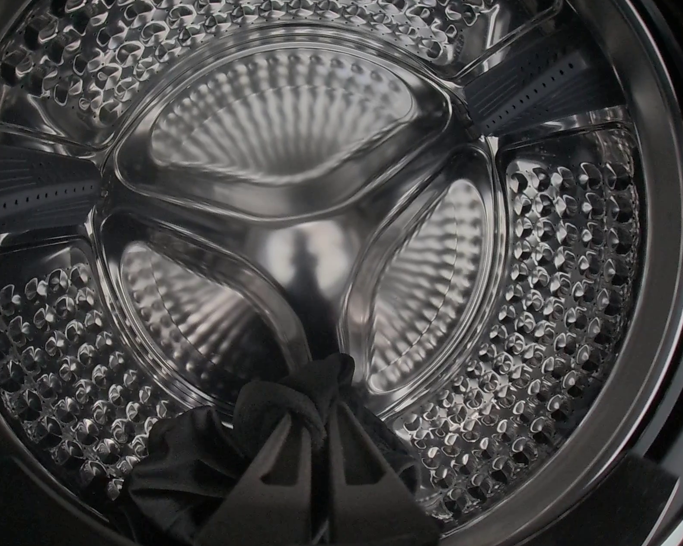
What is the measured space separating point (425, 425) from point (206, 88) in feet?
1.500

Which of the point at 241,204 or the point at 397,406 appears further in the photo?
the point at 397,406

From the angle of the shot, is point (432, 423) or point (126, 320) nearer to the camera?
point (126, 320)

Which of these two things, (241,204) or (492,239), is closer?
(241,204)

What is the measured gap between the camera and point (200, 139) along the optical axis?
0.174 metres

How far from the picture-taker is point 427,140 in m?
0.203

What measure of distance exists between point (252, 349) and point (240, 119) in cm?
24.6

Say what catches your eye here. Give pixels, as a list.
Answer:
- black garment [175, 470]

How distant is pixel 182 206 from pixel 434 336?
1.053 feet

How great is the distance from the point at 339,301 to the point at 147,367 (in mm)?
245

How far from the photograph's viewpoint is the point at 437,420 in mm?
235

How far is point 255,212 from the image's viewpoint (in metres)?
0.188

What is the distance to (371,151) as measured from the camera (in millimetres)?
198

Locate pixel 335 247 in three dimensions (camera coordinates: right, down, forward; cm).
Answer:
(-0.5, -2.4, 21.1)

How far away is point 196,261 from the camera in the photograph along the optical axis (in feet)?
0.630

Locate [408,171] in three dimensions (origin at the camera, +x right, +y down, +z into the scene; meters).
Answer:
(0.067, -0.098, 0.206)

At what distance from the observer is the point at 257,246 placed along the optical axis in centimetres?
19.5

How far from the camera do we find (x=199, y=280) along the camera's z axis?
20.6 cm
